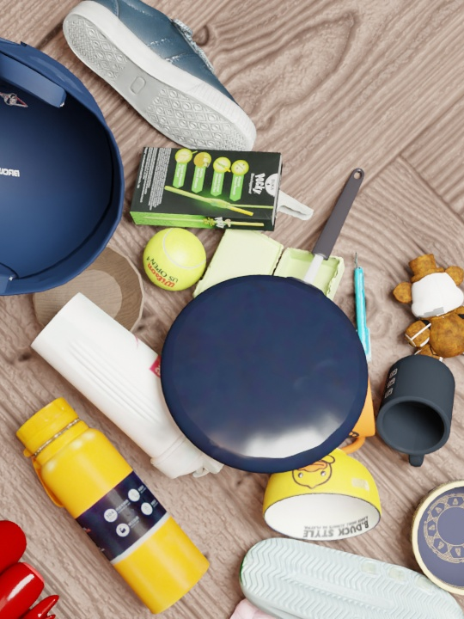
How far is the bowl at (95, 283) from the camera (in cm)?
83.9
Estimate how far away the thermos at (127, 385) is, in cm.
78.8
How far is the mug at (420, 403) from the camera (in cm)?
80.4
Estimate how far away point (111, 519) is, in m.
0.77
